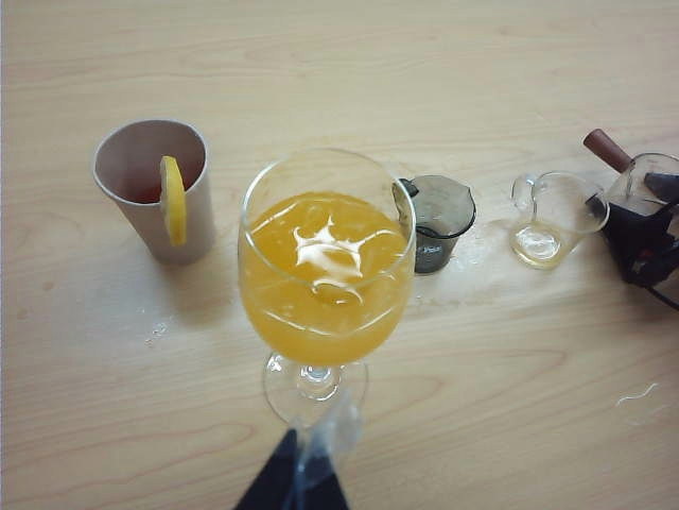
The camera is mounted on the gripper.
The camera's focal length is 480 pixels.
Q1. Are you pointing at the goblet located at (328, 270) closely enough that the miss is under 1.8 inches?
Options: No | Yes
A1. Yes

Q2. How far is it, along the gripper's heading, from the fingertips to the goblet located at (328, 270)?
Options: 4 inches | 3 inches
A2. 4 inches

